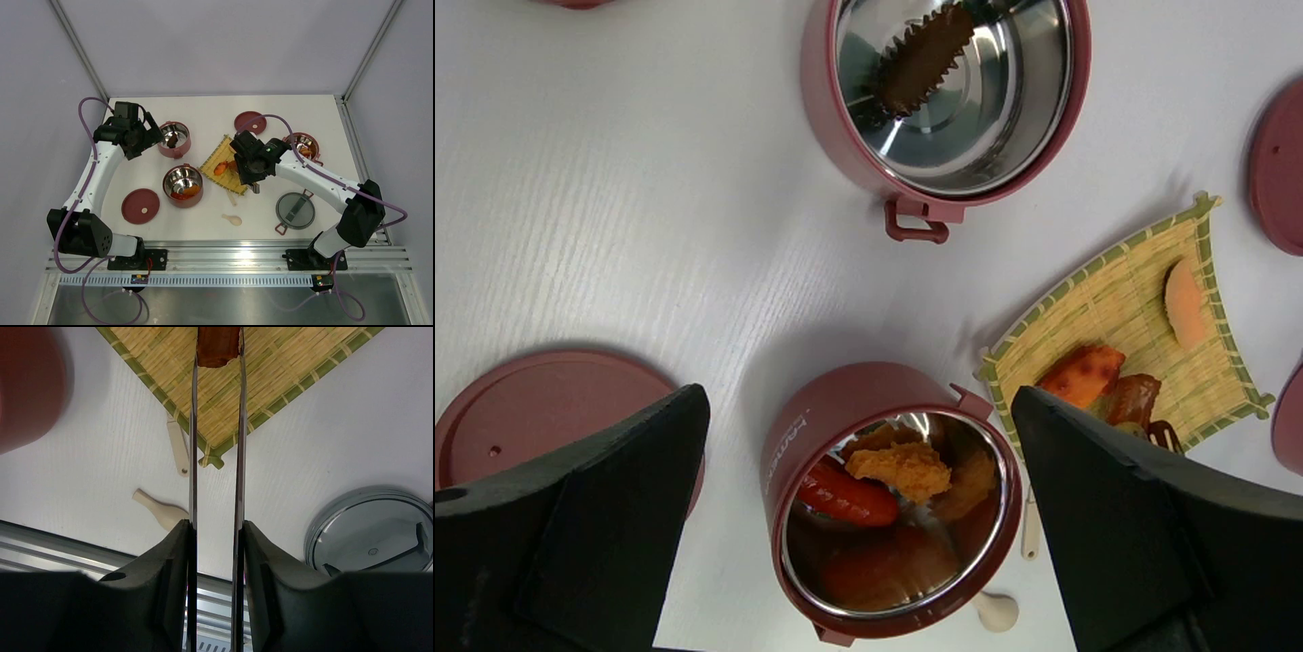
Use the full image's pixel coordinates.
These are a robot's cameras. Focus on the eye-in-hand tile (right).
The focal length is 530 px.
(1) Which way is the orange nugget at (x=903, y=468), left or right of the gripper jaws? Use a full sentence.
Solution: Relative to my fingers, the orange nugget at (x=903, y=468) is on my right.
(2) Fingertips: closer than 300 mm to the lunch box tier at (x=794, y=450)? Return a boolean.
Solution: True
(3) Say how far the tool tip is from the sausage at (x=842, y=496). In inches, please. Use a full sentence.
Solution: The separation between the fingertips and the sausage at (x=842, y=496) measures 8.5 in.
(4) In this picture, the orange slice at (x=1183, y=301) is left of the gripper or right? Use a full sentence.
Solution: Relative to my fingers, the orange slice at (x=1183, y=301) is on my right.
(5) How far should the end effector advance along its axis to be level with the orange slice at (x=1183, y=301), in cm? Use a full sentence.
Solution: The orange slice at (x=1183, y=301) lies ahead of the gripper tips, along the gripper axis, by 20.3 cm.
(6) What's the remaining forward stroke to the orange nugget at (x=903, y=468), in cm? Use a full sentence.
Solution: The gripper's remaining advance to be level with the orange nugget at (x=903, y=468) is 7.6 cm.
